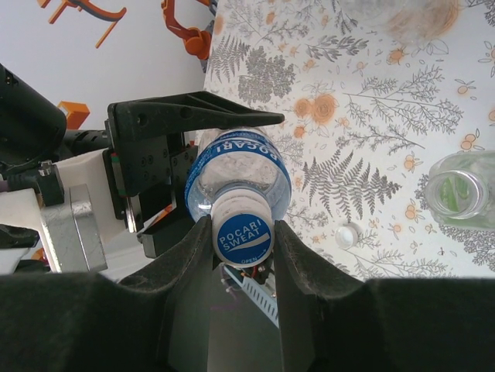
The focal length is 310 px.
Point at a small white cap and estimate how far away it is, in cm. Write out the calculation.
Pixel: (346, 234)
Edges: (335, 240), (357, 233)
Apparent size = sqrt((357 - 335)^2 + (240 - 233)^2) = 23 px
Physical size ≈ 3.4 cm
Distance = focal length * physical size / apparent size = 310 * 3.4 / 23 = 45.8 cm
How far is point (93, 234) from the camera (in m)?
0.158
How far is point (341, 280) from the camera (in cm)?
7.5
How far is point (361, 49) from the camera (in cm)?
40.6
